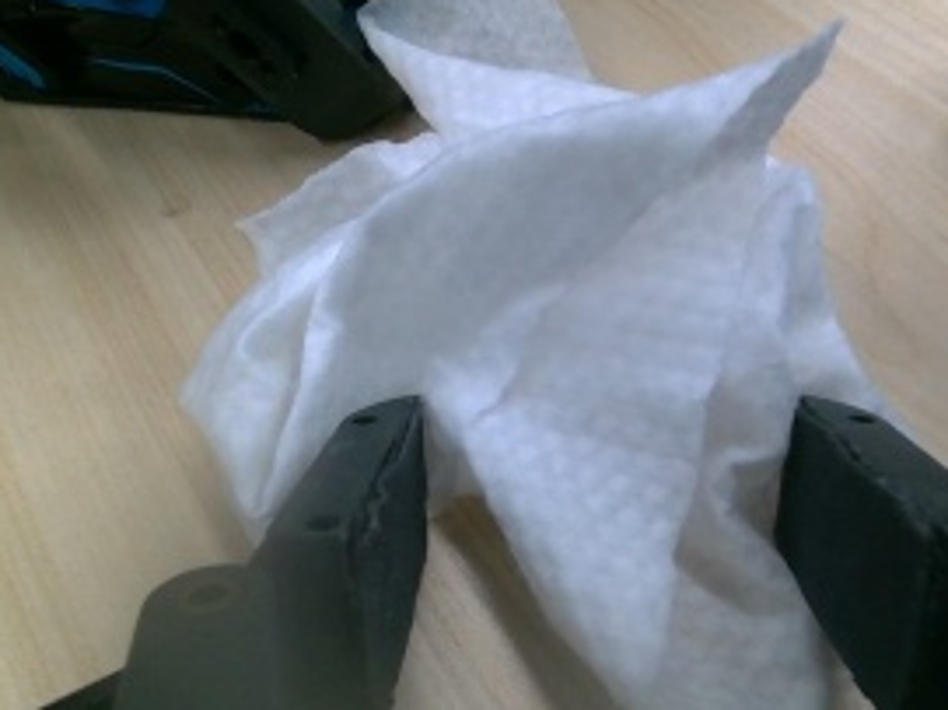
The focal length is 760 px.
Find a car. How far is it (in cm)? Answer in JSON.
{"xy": [61, 47], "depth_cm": 15.2}
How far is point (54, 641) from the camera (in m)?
0.105
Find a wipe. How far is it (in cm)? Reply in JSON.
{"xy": [585, 306], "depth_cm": 8.9}
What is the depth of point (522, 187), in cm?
8.8
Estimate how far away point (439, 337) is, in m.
0.092
